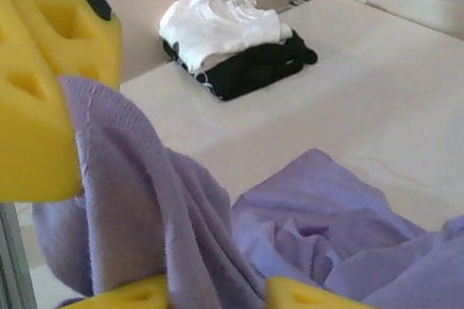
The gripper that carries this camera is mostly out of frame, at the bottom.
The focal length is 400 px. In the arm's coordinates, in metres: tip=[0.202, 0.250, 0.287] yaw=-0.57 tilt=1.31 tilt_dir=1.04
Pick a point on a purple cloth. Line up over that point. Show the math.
Purple cloth: pixel (150, 214)
Going straight down, the gripper lands at: (223, 294)
Offset right in the image ≈ -0.010 m
Offset up in the image ≈ 0.005 m
Image right, in the arm's axes = (cos(yaw), sin(yaw)) = (cos(-0.57), sin(-0.57)) = (0.842, -0.540)
Image up, in the arm's axes = (-sin(yaw), cos(yaw)) = (0.540, 0.842)
Move = offset right × image right + offset up × image up = -0.010 × (0.842, -0.540) + 0.005 × (0.540, 0.842) = (-0.006, 0.010) m
Goal = tip + move = (0.202, 0.250) + (-0.006, 0.010) = (0.196, 0.260) m
Length of the move = √((-0.006)² + 0.010²) = 0.012 m
Lined up before moving (within 0.02 m)? 0.012 < 0.02, so yes
